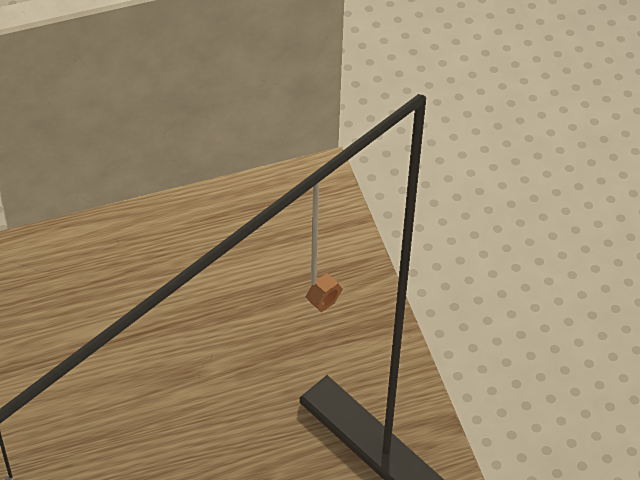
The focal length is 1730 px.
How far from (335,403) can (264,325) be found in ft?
0.32

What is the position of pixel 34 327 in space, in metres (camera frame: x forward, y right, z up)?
(1.386, -0.229, -0.070)

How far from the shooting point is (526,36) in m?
2.72

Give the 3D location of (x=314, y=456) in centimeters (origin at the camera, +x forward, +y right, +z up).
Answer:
(132.2, -0.4, -16.6)

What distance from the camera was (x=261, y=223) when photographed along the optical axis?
923 mm

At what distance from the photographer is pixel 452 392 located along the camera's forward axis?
2.34 m

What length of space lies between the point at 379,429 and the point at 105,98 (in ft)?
2.68

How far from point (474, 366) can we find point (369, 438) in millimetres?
1059

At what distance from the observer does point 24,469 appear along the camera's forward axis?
4.301 feet

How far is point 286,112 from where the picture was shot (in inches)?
84.54

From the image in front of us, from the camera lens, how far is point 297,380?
1361 mm

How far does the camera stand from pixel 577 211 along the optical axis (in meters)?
2.52

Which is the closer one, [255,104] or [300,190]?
[300,190]

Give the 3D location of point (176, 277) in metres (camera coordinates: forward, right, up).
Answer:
(0.900, -0.075, -0.020)

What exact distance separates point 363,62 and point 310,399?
1404mm

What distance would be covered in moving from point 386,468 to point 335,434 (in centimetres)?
5.1

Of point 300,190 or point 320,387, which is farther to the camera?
point 320,387

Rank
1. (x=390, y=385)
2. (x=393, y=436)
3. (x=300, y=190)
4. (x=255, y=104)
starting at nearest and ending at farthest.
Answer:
1. (x=300, y=190)
2. (x=390, y=385)
3. (x=393, y=436)
4. (x=255, y=104)

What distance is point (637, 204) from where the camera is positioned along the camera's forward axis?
252.9 centimetres

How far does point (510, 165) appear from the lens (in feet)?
8.42

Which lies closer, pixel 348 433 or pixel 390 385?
pixel 390 385

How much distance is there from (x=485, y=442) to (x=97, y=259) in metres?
0.99

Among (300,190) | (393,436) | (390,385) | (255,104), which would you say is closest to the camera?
(300,190)
